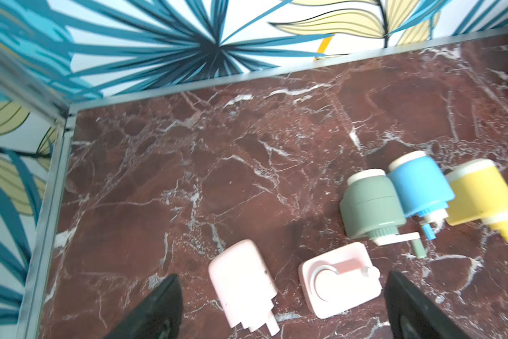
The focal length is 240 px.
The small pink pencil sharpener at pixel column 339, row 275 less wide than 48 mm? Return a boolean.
False
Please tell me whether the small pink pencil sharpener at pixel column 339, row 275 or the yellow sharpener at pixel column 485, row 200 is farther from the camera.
yellow sharpener
